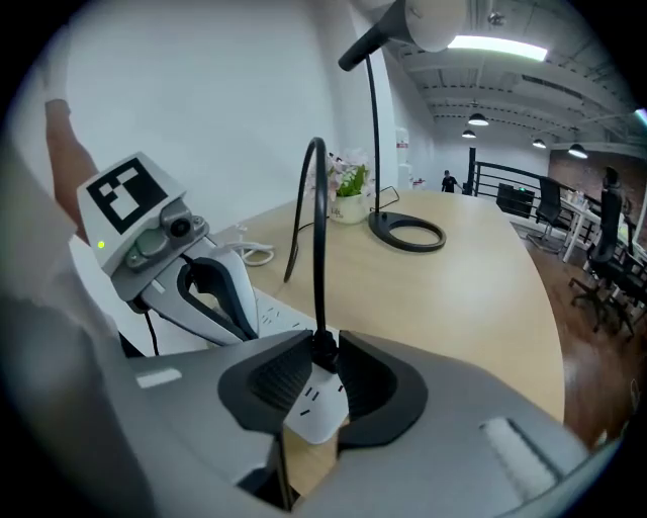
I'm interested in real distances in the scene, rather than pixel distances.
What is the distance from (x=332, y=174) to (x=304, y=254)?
0.194 meters

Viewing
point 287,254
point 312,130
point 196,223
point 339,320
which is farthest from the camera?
point 312,130

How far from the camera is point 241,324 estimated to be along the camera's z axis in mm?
113

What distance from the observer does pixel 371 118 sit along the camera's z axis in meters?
0.877

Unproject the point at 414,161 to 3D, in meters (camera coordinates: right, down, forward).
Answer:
(2.152, -2.298, 2.988)

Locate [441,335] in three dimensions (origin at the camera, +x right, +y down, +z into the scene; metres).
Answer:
(0.133, 0.089, 0.138)

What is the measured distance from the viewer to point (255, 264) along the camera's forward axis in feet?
1.023

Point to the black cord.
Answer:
(319, 243)

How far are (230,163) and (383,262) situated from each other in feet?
2.464

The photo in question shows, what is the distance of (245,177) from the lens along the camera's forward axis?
0.634 m

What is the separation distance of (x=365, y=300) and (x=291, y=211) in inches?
21.59

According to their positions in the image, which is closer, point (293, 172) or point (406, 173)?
point (293, 172)

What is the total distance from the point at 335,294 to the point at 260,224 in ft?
1.595

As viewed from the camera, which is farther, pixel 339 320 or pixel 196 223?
pixel 339 320

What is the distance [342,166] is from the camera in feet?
1.043

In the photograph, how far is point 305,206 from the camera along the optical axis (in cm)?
67.2

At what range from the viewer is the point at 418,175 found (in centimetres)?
324.0

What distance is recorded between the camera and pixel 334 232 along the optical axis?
0.398m
